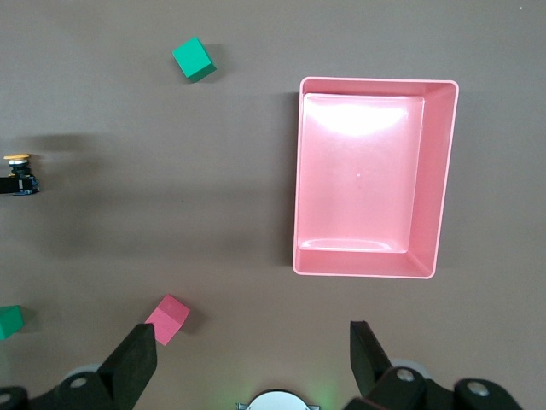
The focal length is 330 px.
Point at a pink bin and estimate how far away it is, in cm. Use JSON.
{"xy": [374, 140], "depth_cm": 61.1}
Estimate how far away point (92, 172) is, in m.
0.644
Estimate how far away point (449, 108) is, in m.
0.514
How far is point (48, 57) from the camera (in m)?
0.601
